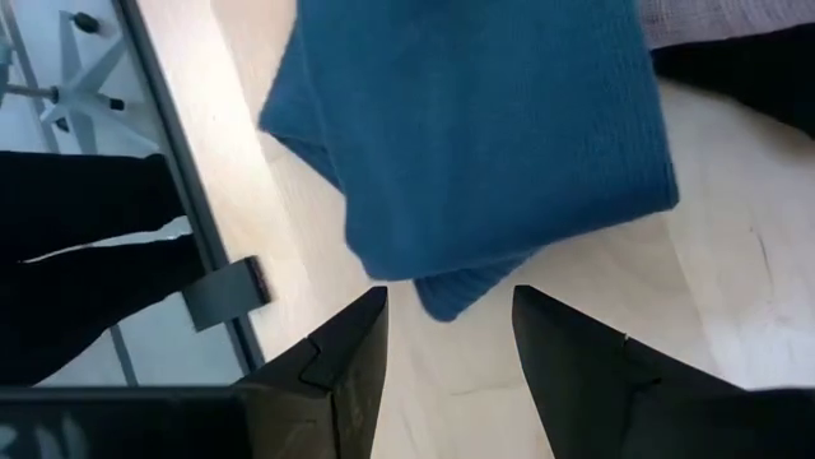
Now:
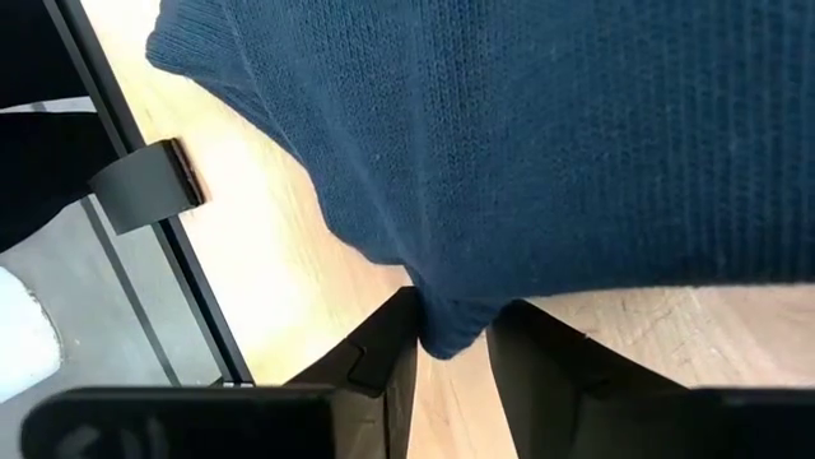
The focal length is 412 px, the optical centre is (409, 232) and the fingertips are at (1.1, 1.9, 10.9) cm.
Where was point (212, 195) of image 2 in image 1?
[276, 296]
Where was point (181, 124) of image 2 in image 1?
[259, 244]
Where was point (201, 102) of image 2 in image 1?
[276, 224]
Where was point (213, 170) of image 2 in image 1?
[279, 276]
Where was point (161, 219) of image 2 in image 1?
[233, 318]
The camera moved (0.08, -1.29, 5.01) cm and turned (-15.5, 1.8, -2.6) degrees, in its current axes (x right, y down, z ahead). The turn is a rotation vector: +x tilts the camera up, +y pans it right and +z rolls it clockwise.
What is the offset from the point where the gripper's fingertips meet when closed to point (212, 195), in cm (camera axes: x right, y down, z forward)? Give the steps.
Same point in image 1: (276, 296)
Lens distortion: small
Without the rotation = (276, 296) rotated by (15.5, -1.8, 2.6) degrees = (262, 177)
Disparity in x = 262 − 212 = 50 px
Pixels from centre = 262 − 409 = -147 px
Depth = (focal length × move right − pixels from centre × move ahead) / disparity = (412 × 0.08 − (-147) × 5.01) / 50 = (32.96 − (-736.47)) / 50 = 769.43 / 50 = 15.4 cm
Right of the camera = (x − centre x) × depth / focal length = (212 − 409) × 15.4 / 412 = -7.4 cm
Down from the camera = (y − centre y) × depth / focal length = (195 − 232) × 15.4 / 412 = -1.4 cm
From the fingertips = (right, down, depth) − fingertips = (-7.4, -1.4, 15.4) − (1.1, 1.9, 10.9) = (-8.5, -3.3, 4.5) cm
Between the fingers? no
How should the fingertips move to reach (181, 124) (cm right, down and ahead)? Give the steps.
Same point in image 1: (259, 244)
Lens distortion: small
Without the rotation = (259, 244) rotated by (15.5, -1.8, 2.6) degrees = (241, 122)
Disparity in x = 241 − 181 = 60 px
Pixels from centre = 241 − 409 = -168 px
Depth = (focal length × move right − pixels from centre × move ahead) / disparity = (412 × 0.08 − (-168) × 5.01) / 60 = (32.96 − (-841.68)) / 60 = 874.64 / 60 = 14.6 cm
Right of the camera = (x − centre x) × depth / focal length = (181 − 409) × 14.6 / 412 = -8.1 cm
Down from the camera = (y − centre y) × depth / focal length = (124 − 232) × 14.6 / 412 = -3.8 cm
From the fingertips = (right, down, depth) − fingertips = (-8.1, -3.8, 14.6) − (1.1, 1.9, 10.9) = (-9.2, -5.7, 3.7) cm
Between the fingers? no
